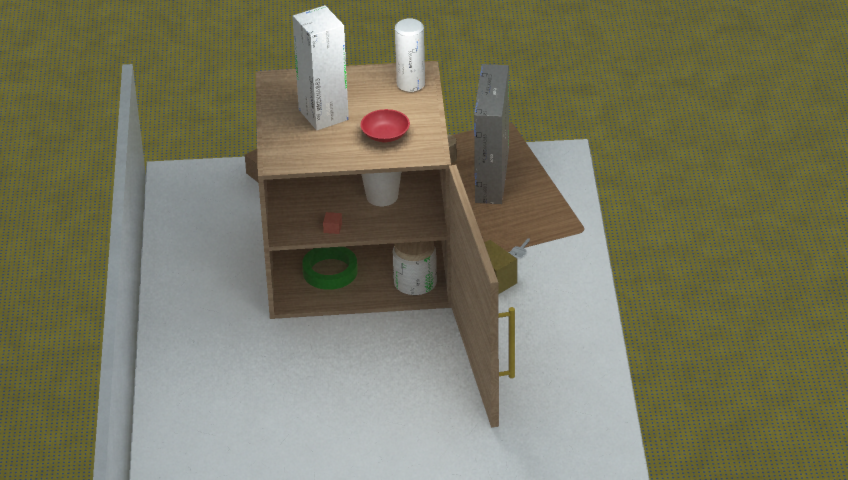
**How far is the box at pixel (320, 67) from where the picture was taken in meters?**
The camera's distance to the box at pixel (320, 67) comes out to 4.32m.

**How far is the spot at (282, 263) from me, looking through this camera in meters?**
The spot at (282, 263) is at a depth of 4.63m.

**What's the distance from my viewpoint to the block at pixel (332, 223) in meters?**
Seen from the camera, the block at pixel (332, 223) lies at a depth of 4.42m.

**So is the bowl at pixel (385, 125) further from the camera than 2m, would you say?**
Yes.

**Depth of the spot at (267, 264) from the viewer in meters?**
The spot at (267, 264) sits 4.43m from the camera.

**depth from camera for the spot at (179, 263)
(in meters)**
The distance from the camera to the spot at (179, 263) is 4.65m.

